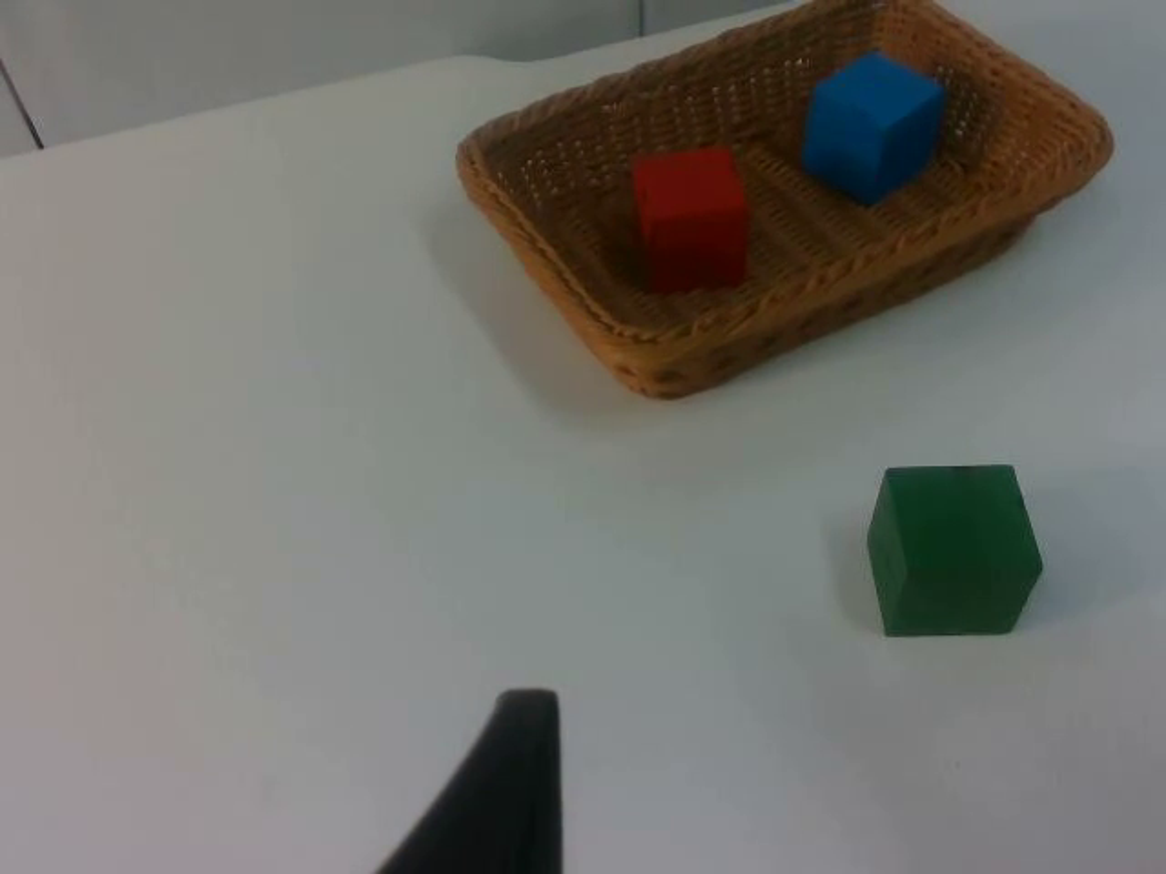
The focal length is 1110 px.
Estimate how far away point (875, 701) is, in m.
0.43
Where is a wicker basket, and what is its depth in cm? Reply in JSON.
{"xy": [543, 168], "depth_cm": 59.6}
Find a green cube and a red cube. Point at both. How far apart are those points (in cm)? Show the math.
Green cube: at (957, 565), depth ≈ 41.5 cm
Red cube: at (689, 192), depth ≈ 54.1 cm
Gap across the image ≈ 19.0 cm
Depth gap = 54.1 − 41.5 = 12.6 cm
Straight-line distance = √(gap across the image² + depth gap²) = √(19.0² + 12.6²) = 22.8 cm
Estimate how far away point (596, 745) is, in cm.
42.5
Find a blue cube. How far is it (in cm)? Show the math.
Position in the image: (877, 113)
Edge pixels: (813, 98), (929, 158)
Span in the image = √((929 − 813)² + (158 − 98)²) = 131 px
Actual span ≈ 7.4 cm
Distance from the camera = focal length × actual span / span in the image = 1110 × 7.4 / 131 = 62.7 cm
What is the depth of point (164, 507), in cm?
50.7
